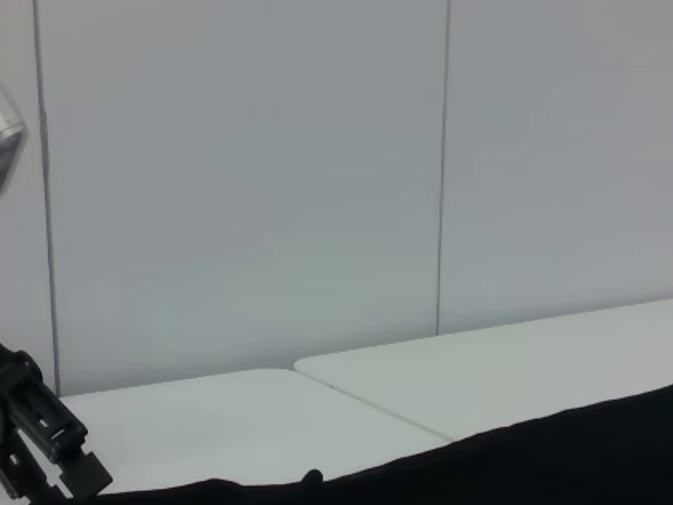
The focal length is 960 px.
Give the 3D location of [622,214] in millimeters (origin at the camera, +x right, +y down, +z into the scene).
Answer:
(319, -41, 1111)

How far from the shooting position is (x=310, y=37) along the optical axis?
2.856 ft

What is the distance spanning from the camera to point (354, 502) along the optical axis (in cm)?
55.9

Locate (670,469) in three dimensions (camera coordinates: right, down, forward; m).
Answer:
(0.213, 0.139, 0.634)

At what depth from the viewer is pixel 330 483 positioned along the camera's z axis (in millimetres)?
583

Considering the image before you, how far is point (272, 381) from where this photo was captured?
82.9 cm

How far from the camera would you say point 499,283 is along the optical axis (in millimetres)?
1035

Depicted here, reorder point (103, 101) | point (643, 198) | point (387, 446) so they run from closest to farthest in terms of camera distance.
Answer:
point (387, 446) → point (103, 101) → point (643, 198)

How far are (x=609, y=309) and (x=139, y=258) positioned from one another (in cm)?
56.4

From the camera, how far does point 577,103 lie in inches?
41.29

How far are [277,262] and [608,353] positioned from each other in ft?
1.059

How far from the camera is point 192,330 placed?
0.853m

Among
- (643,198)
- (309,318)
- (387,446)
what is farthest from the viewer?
(643,198)

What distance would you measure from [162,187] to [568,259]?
0.484 m

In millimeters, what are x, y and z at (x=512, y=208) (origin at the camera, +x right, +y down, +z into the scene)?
(183, -46, 1027)

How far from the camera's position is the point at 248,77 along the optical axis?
845 millimetres

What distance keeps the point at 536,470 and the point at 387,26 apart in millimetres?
458

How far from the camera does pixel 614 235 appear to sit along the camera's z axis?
1.111 meters

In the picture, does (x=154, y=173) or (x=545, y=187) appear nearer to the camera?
(x=154, y=173)

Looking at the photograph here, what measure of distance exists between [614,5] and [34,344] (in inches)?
27.11

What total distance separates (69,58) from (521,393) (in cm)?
45.1

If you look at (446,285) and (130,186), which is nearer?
(130,186)

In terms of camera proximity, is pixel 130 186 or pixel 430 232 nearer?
pixel 130 186
